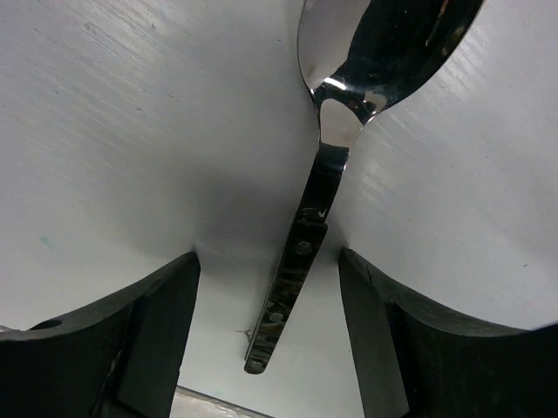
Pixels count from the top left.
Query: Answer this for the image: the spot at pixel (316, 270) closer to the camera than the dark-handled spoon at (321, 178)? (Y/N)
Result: N.
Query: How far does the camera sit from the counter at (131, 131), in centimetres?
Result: About 11.2 cm.
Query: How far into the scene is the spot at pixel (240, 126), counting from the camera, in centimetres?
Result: About 11.1 cm.
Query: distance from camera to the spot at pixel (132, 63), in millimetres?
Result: About 99 mm.
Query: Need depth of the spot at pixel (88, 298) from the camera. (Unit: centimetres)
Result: About 16.4 cm.
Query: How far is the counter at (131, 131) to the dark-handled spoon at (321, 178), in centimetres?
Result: About 6.5 cm.
